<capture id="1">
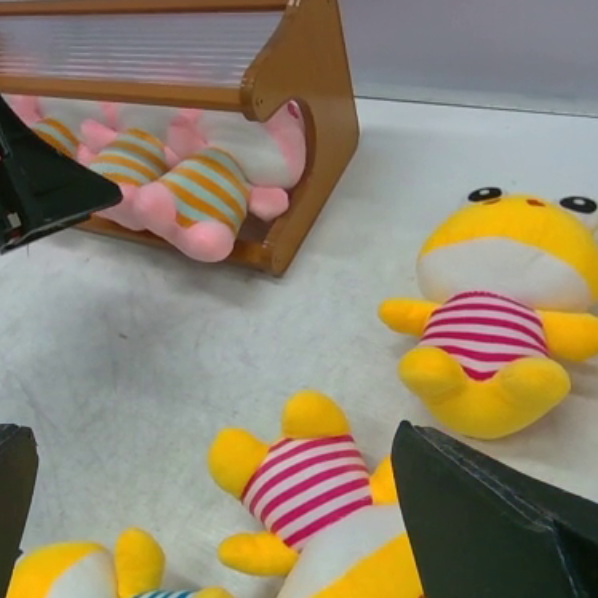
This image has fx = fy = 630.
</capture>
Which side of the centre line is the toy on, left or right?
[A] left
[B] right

[B]

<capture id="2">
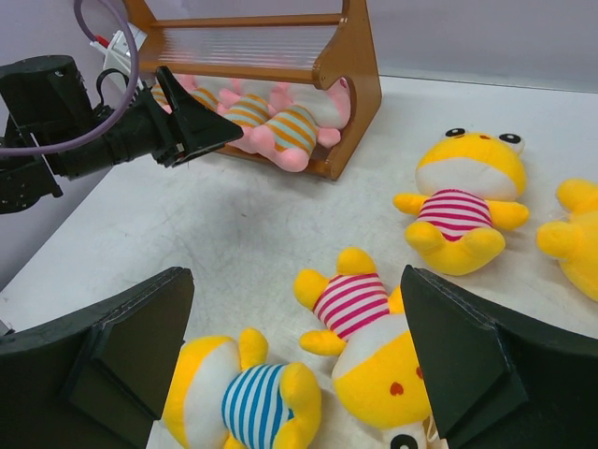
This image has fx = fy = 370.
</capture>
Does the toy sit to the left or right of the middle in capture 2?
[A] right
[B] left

[A]

